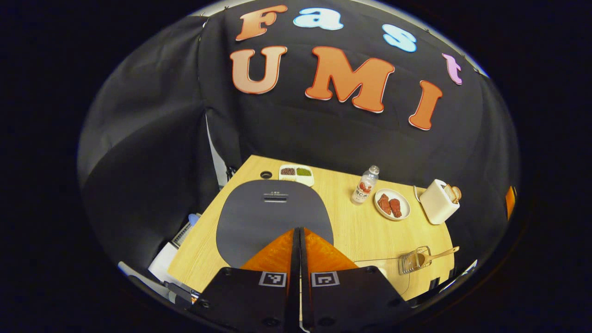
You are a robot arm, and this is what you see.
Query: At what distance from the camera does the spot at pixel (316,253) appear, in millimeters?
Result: ~94mm.
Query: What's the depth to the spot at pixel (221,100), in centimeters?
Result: ~74.9cm.
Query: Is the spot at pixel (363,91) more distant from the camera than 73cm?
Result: No.
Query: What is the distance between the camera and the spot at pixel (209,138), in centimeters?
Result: ~95.7cm.
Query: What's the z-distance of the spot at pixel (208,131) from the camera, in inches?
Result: ~36.2in.
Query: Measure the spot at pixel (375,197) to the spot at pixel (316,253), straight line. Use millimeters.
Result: ~619mm.
